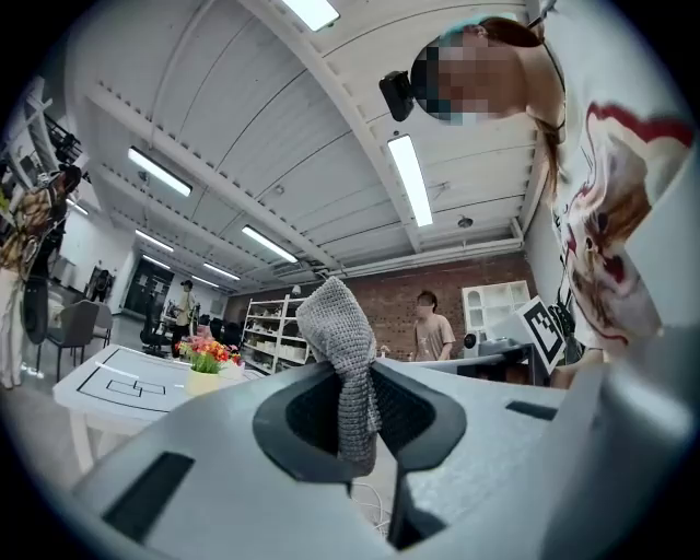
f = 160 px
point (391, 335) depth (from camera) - 3.0 metres.
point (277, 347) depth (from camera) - 3.5 metres.
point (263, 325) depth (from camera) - 4.6 metres.
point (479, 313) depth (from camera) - 2.1 metres.
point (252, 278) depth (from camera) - 5.6 metres.
